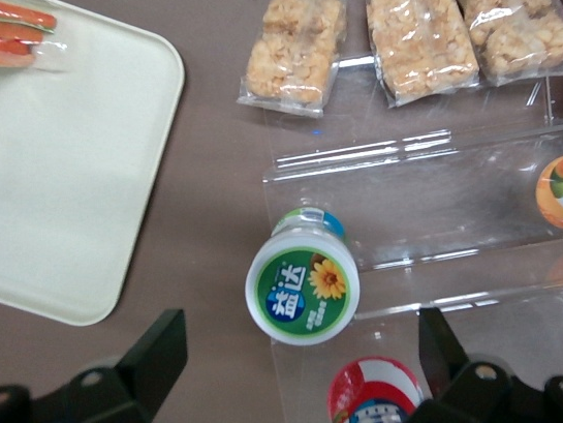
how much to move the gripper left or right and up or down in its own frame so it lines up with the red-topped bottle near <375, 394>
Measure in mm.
30 millimetres to the right and 52 millimetres down
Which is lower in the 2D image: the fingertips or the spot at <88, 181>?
the fingertips
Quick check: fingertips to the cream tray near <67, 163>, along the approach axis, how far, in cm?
20.1 centimetres
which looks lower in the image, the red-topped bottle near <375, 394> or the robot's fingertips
the red-topped bottle near <375, 394>
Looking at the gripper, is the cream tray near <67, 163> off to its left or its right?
left
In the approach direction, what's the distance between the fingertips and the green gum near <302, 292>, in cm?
3.3 centimetres
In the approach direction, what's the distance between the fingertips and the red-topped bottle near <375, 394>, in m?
0.023 metres
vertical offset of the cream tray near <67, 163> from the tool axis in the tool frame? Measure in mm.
38 millimetres up
